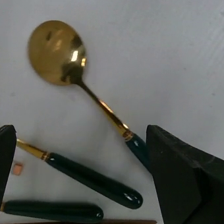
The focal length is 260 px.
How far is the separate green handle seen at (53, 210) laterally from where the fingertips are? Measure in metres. Left: 0.024 m
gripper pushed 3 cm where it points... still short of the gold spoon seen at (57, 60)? Yes
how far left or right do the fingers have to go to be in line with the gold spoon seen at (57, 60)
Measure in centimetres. Left: 1.6 cm
